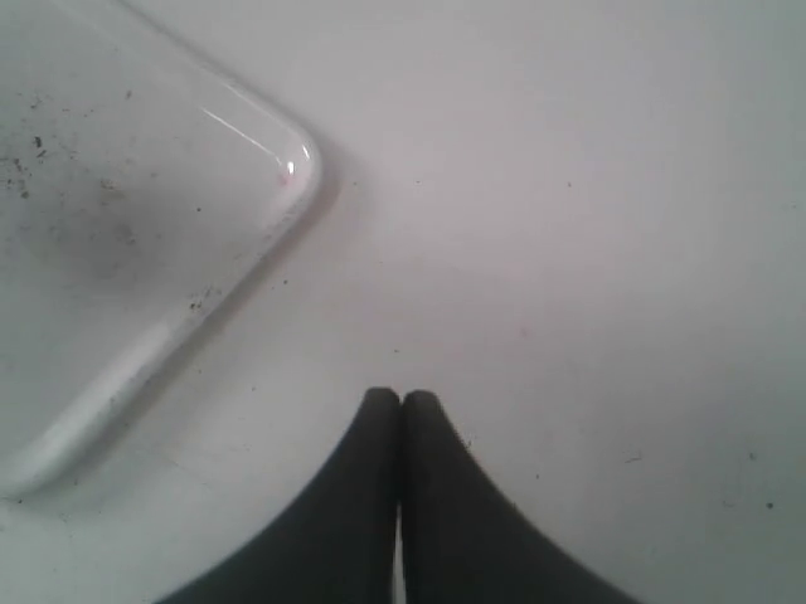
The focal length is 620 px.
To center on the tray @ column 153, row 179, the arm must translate left.
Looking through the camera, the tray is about 10.8 inches away.
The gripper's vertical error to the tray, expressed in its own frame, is 0.6 inches up.
